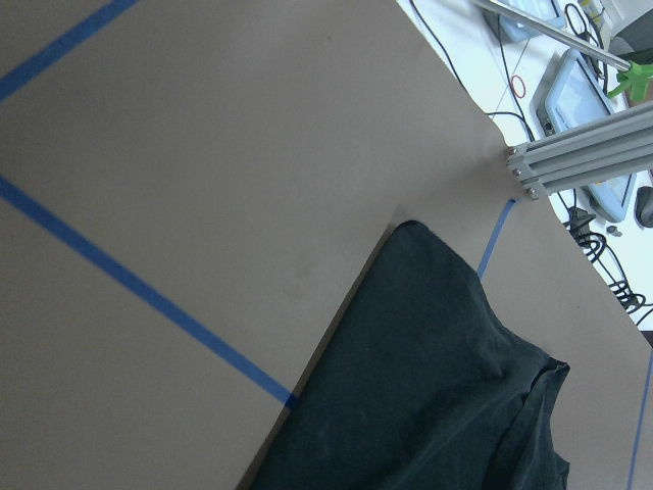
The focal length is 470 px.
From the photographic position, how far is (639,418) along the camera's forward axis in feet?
2.218

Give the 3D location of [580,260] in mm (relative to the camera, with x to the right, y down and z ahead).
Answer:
(342, 18, 641)

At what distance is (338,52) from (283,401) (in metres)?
0.305

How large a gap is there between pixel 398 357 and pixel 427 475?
0.105m

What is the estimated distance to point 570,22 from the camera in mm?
964

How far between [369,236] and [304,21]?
196mm

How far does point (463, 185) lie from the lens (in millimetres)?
512

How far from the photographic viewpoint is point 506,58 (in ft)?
2.660

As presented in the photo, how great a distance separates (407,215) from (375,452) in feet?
0.692

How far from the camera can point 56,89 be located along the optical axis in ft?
0.942

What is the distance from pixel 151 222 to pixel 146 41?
127 mm

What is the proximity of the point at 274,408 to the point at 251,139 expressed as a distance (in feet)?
0.658

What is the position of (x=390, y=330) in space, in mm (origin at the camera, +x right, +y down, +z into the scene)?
(55, 72, 414)

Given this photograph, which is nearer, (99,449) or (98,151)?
(99,449)

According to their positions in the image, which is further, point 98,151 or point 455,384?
point 455,384

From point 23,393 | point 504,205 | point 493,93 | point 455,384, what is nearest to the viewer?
point 23,393

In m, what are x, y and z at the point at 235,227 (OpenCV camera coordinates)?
(-0.066, -0.015, 0.344)

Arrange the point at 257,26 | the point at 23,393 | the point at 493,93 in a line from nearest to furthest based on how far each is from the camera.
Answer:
the point at 23,393
the point at 257,26
the point at 493,93

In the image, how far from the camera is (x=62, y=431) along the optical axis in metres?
0.262

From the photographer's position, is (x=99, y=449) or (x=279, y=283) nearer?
(x=99, y=449)

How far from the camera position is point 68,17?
0.298m

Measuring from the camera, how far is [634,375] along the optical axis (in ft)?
2.250

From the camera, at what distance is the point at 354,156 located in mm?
424
